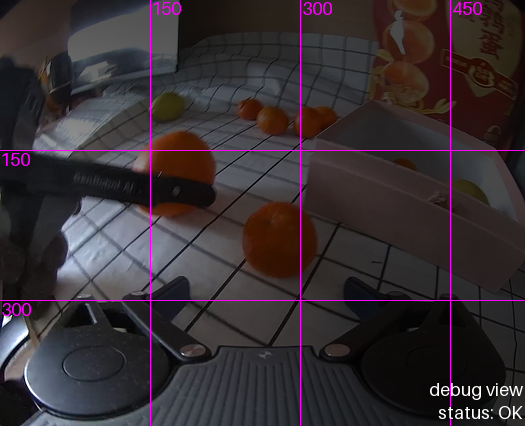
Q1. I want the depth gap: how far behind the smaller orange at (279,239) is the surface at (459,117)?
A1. About 8.6 centimeters.

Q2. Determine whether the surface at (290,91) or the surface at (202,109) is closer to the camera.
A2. The closer one is the surface at (290,91).

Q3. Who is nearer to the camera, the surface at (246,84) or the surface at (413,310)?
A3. Should be the surface at (413,310).

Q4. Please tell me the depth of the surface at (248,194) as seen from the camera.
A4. 23.4 centimeters from the camera.

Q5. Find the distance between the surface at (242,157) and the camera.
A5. 28.9 centimeters from the camera.

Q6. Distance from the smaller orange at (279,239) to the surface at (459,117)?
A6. I get 30.2 centimeters.

